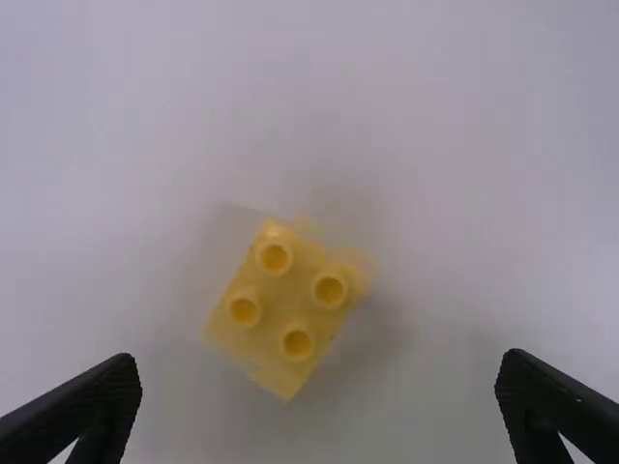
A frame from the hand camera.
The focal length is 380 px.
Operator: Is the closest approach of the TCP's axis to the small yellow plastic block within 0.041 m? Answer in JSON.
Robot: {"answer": true}
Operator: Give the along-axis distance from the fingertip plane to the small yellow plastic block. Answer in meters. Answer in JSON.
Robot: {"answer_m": 0.011}
